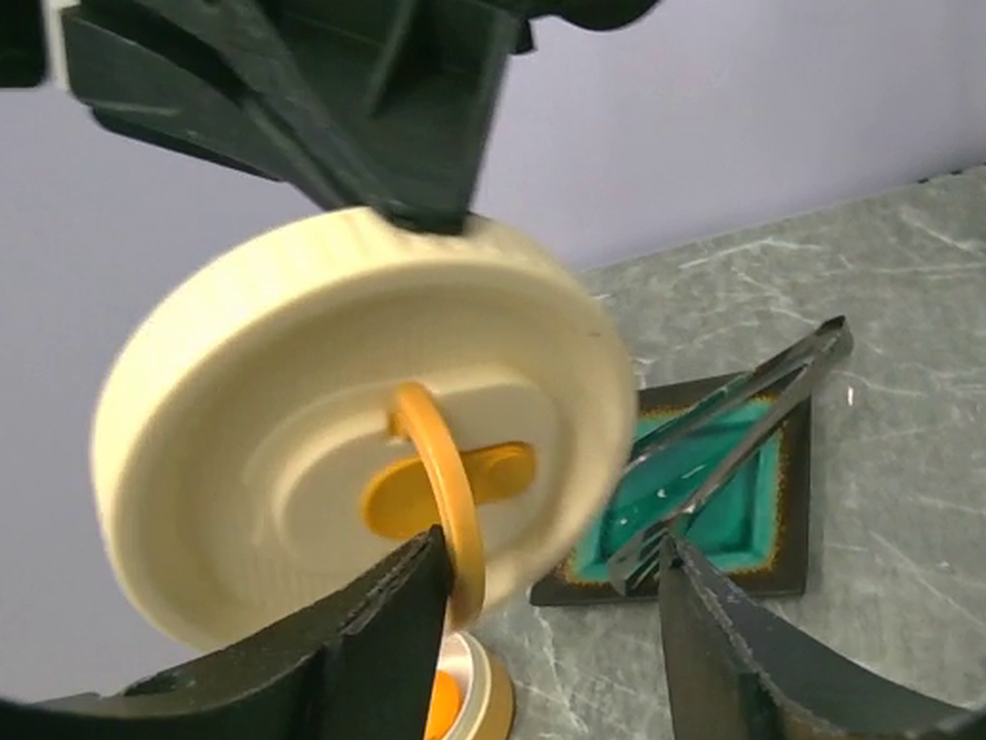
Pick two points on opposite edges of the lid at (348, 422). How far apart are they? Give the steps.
Real span ~ 10.8 cm
Edge pixels: (92, 446), (634, 396)
Span in the image = sqrt((634 - 92)**2 + (446 - 396)**2) = 544 px
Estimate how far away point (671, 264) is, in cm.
80.9
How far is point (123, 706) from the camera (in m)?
0.063
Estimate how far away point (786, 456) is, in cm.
55.3
